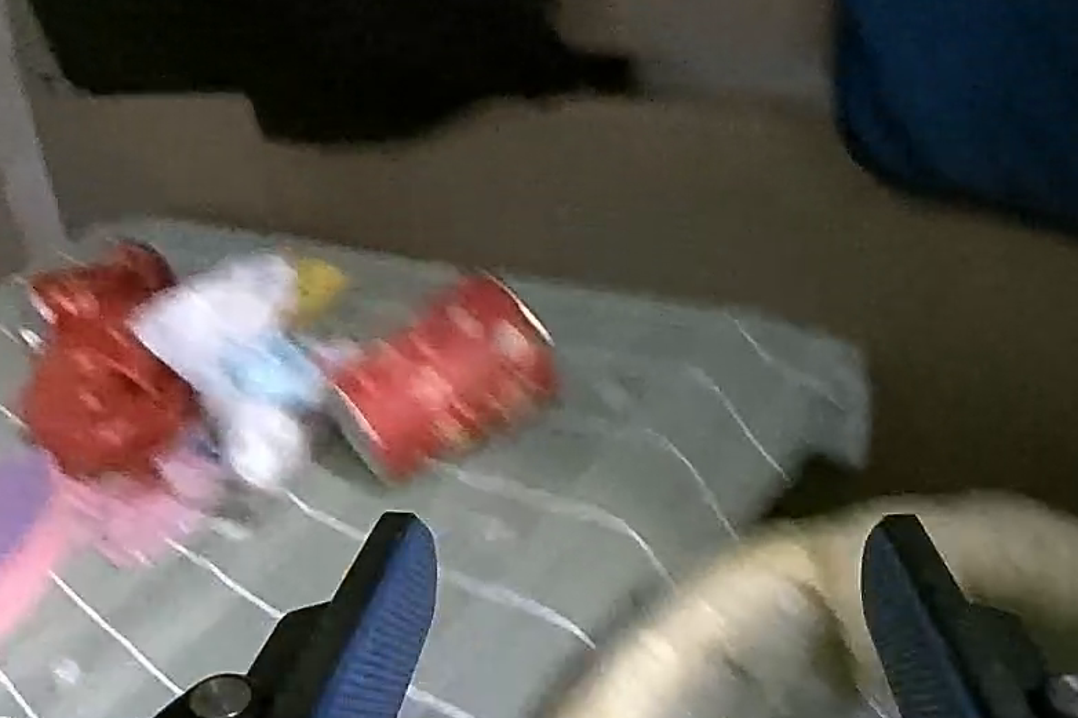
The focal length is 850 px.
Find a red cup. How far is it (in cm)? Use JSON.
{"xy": [470, 363], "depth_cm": 33.5}
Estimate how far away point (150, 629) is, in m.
0.267
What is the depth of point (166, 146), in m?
0.658
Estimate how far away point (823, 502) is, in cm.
45.9
